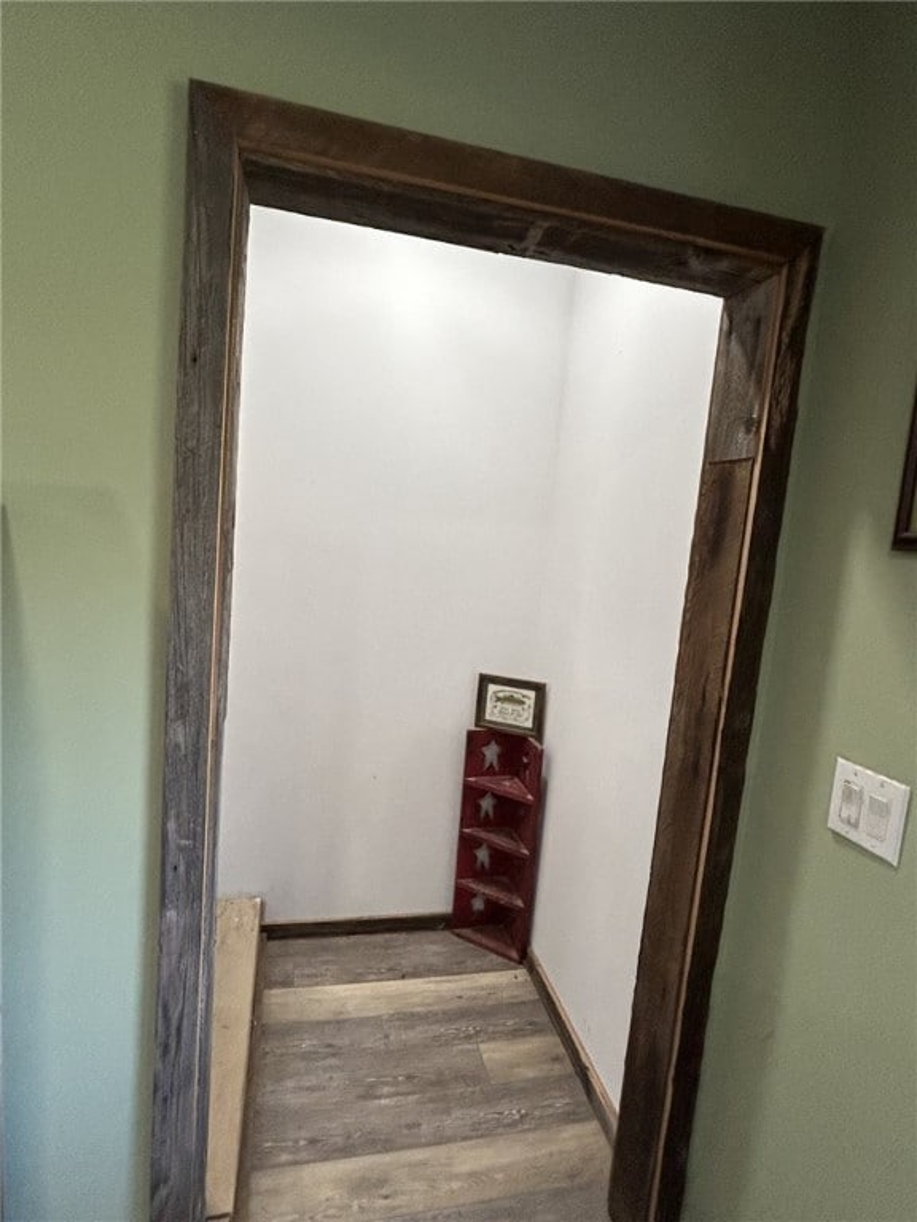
I'm wondering how far the white switch plate @ 868,810 is from the red shelf unit @ 499,842. Answer: About 1.20 m
Width of the white switch plate greater than 0.07 m? Answer: Yes
To pick up the red shelf unit, how wide is it across? Answer: About 0.21 m
whats closer to the camera the red shelf unit or the white switch plate Answer: The white switch plate
What is the real-world size of the red shelf unit at its longest? Answer: About 0.59 m
